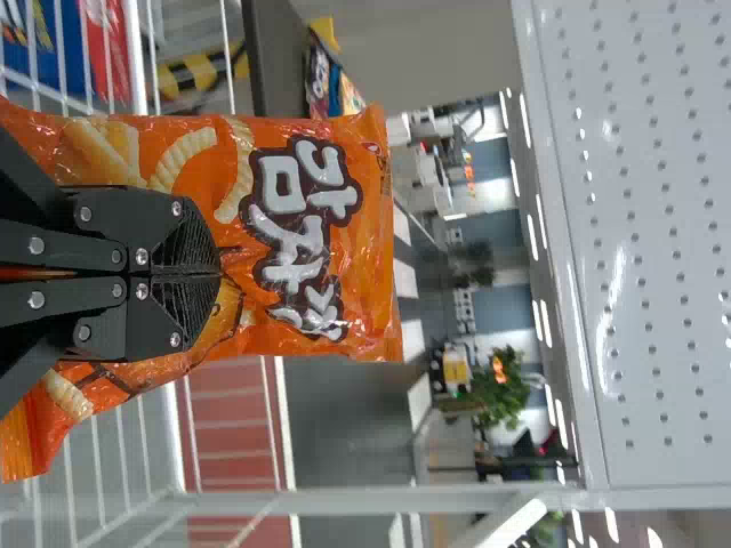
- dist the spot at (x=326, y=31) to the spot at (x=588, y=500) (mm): 1770
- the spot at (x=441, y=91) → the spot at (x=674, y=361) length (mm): 2104
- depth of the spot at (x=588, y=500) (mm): 314
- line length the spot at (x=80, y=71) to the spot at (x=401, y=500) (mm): 459
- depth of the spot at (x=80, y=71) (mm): 399
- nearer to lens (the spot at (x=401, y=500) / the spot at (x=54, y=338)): spot at (x=54, y=338)
